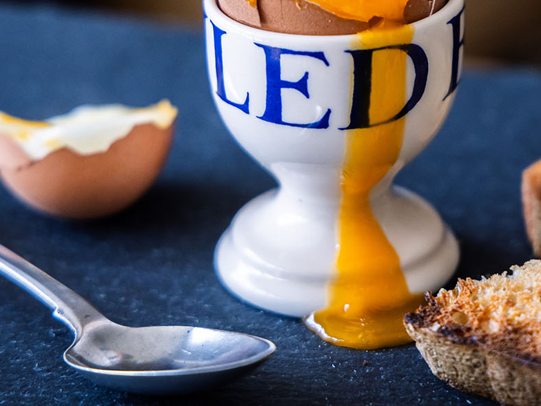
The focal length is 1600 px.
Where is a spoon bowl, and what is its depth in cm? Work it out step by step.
Pixel: (162, 356)
Endpoints: (63, 356), (274, 350)
Span in the image = sqrt((274 - 63)**2 + (356 - 350)**2) = 211 px
Physical span ~ 3.9 cm
Distance = focal length * physical span / span in the image = 1600 * 3.9 / 211 = 29.6 cm
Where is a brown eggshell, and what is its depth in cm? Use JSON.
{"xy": [299, 8], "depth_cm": 30.1}
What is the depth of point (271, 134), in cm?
31.2
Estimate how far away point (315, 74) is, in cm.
30.4
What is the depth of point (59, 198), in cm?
34.7
